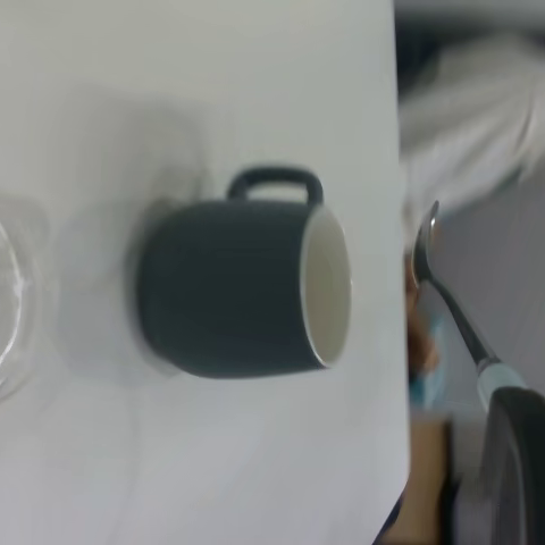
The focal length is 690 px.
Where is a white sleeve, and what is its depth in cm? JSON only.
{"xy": [502, 102], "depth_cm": 102.9}
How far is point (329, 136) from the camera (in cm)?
62.6
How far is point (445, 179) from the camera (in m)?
1.06
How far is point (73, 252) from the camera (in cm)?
30.8
